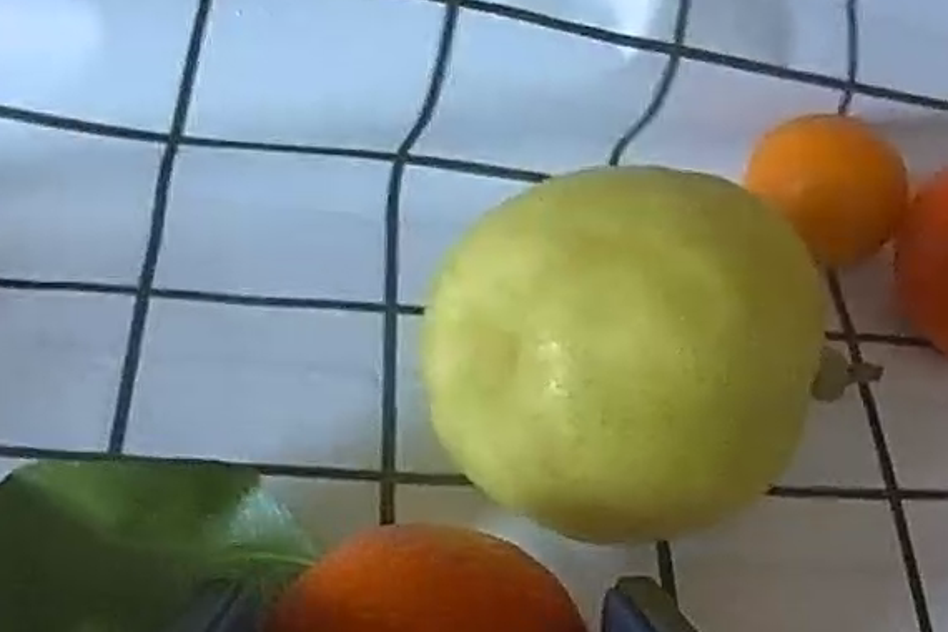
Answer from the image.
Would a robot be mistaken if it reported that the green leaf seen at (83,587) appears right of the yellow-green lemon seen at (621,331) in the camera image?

yes

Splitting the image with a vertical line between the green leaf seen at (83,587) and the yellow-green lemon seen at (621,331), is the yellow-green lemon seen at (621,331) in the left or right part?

right

